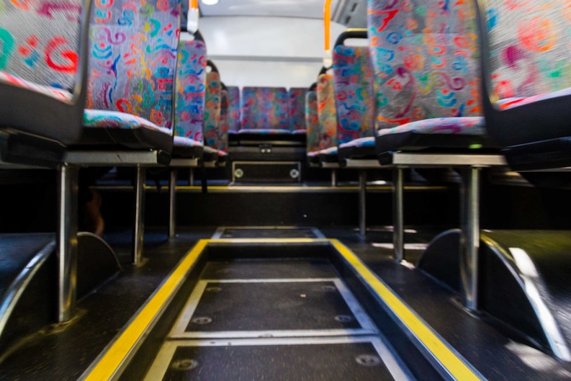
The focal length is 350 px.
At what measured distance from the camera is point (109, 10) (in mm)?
1404

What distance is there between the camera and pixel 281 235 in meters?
2.25

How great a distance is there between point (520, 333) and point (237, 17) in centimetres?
626

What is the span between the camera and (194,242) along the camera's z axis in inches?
77.1

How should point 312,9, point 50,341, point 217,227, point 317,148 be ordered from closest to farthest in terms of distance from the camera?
point 50,341 → point 217,227 → point 317,148 → point 312,9

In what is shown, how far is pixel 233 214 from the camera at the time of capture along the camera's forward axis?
2638 millimetres

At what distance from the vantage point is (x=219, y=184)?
3.03 m

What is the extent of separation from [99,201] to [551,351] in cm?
247

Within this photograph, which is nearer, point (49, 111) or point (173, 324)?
point (49, 111)

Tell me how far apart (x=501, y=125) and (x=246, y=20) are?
6.10 metres

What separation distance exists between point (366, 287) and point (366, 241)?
0.82 m

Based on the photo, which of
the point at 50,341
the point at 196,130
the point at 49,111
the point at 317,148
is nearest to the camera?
the point at 49,111

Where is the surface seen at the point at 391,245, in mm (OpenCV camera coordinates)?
(576, 297, 1913)

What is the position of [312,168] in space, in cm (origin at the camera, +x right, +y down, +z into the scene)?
(29, -25, 387)

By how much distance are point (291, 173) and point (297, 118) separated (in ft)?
4.67

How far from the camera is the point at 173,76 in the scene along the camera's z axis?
4.46 feet

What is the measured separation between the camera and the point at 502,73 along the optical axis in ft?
2.21

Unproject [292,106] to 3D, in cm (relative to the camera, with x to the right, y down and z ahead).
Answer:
(10, -120, 499)

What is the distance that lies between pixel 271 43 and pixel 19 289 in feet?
19.3

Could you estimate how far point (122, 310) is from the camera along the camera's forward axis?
978 millimetres

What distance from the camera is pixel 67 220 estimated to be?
875 mm

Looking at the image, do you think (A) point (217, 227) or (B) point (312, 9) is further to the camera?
(B) point (312, 9)
